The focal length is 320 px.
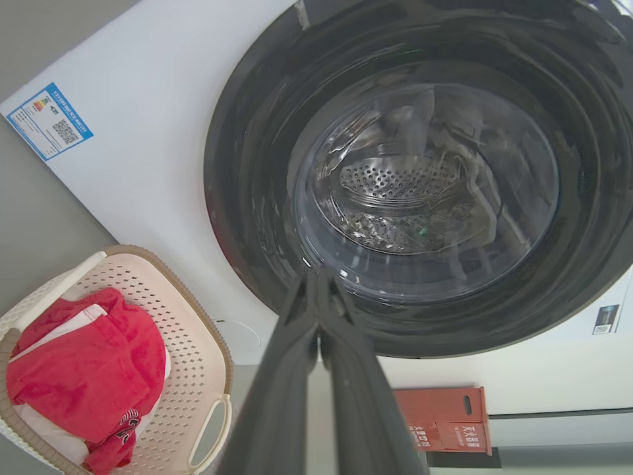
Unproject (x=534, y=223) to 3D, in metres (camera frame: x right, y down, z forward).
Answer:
(0.258, -0.016, 0.376)

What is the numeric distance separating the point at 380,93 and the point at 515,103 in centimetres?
13.0

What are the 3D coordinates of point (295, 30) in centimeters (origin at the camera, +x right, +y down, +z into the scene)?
(-1.8, -17.4, 26.4)

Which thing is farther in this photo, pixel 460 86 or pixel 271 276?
pixel 271 276

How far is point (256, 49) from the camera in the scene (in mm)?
283

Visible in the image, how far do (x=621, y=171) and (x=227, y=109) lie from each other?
1.286 feet

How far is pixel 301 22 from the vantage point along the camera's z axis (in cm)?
26.1

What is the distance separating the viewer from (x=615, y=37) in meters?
0.238

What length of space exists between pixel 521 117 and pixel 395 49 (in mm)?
149

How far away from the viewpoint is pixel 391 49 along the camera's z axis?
0.273m

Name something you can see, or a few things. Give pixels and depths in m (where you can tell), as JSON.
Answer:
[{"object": "washing machine", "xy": [164, 132], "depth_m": 0.359}, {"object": "red garment", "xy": [91, 369]}]

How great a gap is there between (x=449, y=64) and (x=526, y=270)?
0.892 ft

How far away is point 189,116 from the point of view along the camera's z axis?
0.341m

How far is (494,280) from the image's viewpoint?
42.5cm

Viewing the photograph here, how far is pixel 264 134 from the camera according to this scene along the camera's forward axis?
0.332 meters

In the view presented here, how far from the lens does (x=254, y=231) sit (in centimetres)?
40.2
